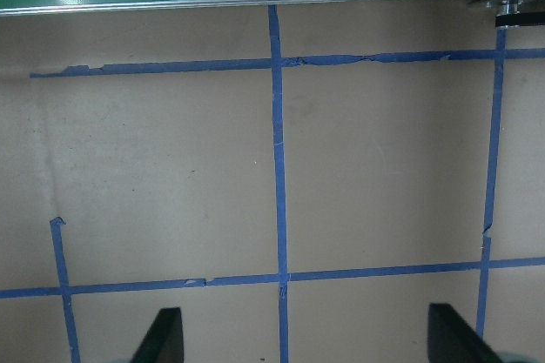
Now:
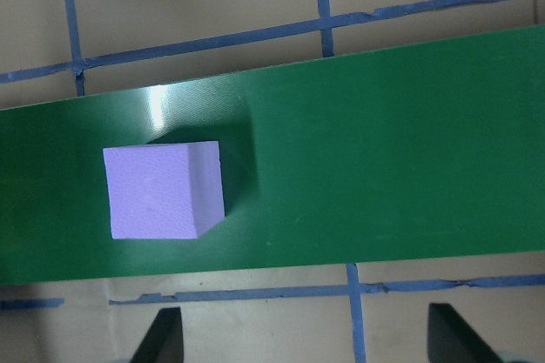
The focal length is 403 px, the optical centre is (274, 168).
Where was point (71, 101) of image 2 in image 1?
out of view
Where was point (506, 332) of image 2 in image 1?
[396, 101]
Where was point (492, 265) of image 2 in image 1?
[390, 42]
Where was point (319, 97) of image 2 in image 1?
out of view
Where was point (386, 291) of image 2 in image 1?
[303, 64]
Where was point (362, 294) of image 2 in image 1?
[283, 67]
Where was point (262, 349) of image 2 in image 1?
[189, 121]
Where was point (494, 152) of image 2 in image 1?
out of view
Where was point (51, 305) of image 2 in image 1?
out of view
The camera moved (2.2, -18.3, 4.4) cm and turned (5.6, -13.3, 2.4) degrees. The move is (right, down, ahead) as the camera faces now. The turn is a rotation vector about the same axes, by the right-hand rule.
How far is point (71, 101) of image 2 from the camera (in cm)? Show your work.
Same point in image 1: out of view, so can't triangulate
Estimated depth: about 31.9 cm
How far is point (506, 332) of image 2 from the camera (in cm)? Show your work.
Same point in image 1: (396, 101)
Lens distortion: small
With the camera's turn undone = (396, 101) rotated by (-5.6, 13.3, -2.4) degrees = (503, 129)
Disparity in y = 129 - 332 = -203 px
Pixels from centre = 129 - 168 = -39 px
Depth = (focal length * move down - pixels from centre * move ahead) / disparity = (403 * (-18.3) - (-39) * 4.4) / (-203) = (-7374.9 - (-171.6)) / (-203) = -7203.3 / (-203) = 35.5 cm
